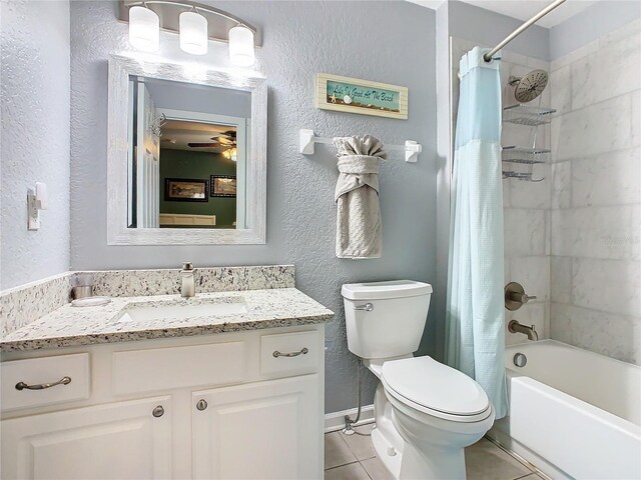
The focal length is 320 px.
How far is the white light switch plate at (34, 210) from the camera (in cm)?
108.1
